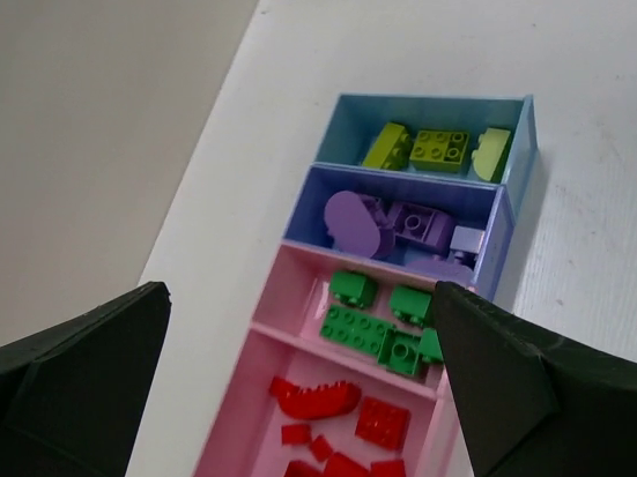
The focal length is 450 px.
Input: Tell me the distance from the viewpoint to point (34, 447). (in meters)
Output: 0.080m
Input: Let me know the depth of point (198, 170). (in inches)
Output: 23.0in
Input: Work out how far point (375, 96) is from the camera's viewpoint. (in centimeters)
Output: 39.9cm
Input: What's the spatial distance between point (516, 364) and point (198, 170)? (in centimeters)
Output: 54.3cm
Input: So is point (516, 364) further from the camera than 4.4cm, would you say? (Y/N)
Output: Y
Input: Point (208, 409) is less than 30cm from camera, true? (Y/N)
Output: N
